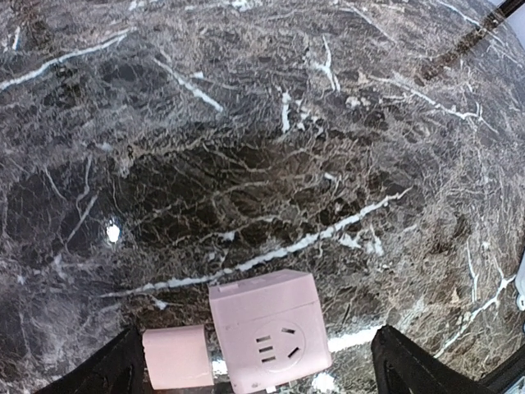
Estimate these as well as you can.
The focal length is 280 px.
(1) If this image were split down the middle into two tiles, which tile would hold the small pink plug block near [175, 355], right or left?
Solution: left
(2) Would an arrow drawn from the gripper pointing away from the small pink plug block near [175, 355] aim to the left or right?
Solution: right
